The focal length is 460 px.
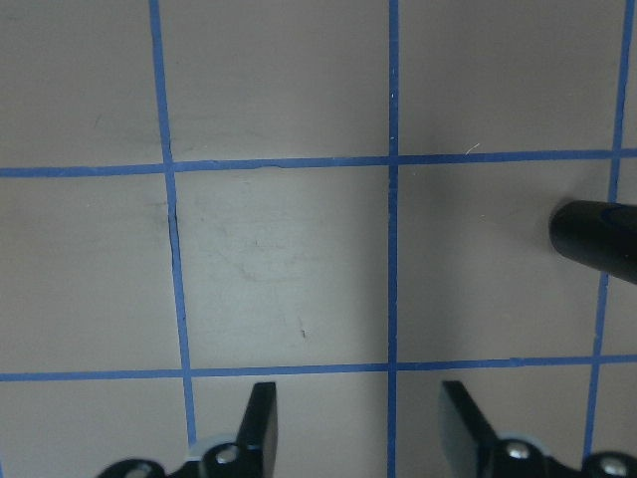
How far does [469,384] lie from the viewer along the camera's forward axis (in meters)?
0.55

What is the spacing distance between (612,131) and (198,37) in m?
0.45

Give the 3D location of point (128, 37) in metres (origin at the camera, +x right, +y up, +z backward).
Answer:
(-0.197, 0.204, -0.468)

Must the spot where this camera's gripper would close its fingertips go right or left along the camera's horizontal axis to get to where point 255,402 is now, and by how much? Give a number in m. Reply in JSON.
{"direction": "left", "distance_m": 0.032}

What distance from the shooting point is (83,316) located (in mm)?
524

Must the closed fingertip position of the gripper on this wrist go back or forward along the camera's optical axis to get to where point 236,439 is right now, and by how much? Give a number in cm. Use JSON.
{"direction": "back", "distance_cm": 4.1}

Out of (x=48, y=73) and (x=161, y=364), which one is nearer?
(x=48, y=73)

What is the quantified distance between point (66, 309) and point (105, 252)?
0.08 metres

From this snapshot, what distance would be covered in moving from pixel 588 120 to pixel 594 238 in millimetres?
149

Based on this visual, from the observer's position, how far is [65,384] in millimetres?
540

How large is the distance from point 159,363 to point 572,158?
20.32 inches

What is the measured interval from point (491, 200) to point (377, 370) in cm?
23.3

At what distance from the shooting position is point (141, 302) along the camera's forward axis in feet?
1.71

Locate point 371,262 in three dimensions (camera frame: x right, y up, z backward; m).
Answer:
(0.055, -0.027, -0.515)

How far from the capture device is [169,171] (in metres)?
0.49

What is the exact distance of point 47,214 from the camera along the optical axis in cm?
50.1

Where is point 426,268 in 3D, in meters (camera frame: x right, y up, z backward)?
(0.116, -0.034, -0.518)

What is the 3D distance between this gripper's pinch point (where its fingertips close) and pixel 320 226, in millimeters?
354

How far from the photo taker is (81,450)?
556 mm

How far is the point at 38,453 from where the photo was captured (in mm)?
556

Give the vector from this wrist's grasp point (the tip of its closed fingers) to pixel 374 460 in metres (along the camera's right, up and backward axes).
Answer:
(0.052, -0.214, -0.403)

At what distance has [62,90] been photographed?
0.48 m

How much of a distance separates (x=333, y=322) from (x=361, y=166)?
0.18m

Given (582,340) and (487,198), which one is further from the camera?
(582,340)

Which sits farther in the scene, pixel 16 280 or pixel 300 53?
pixel 16 280
